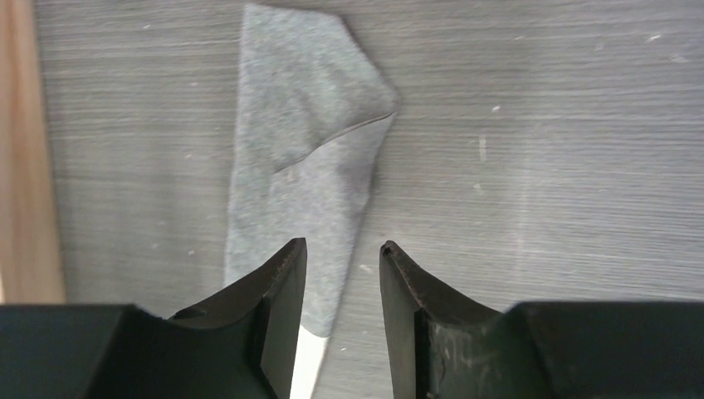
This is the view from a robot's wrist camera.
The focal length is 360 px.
When the spot at pixel x=40, y=252 and the spot at pixel x=298, y=257 are compared by distance to the camera, the closer is the spot at pixel x=298, y=257.
The spot at pixel x=398, y=105 sits 9.1in from the camera.
From where the picture was taken, the spot at pixel x=554, y=105 is about 8.4in away.
The distance between the lens and the spot at pixel x=375, y=284 is 10.3in.
The depth of the spot at pixel x=476, y=319 is 2.9in.
The distance from the camera to the spot at pixel x=92, y=286 comes out to 12.7in.
A string stretched from the spot at pixel x=40, y=252 to the spot at pixel x=554, y=105 would measure 16.1in.
